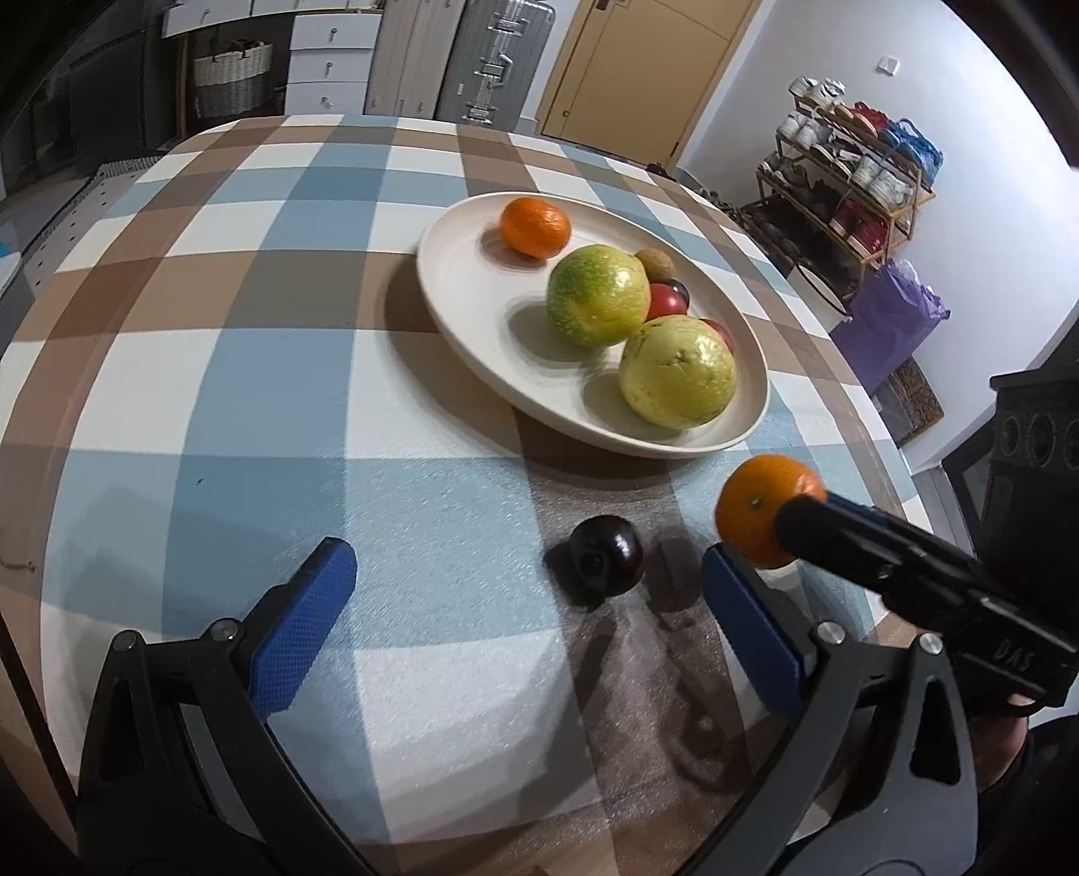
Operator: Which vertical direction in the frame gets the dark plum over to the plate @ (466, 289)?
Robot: up
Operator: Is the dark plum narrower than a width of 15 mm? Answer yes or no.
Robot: no
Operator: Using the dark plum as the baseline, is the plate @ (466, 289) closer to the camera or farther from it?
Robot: farther
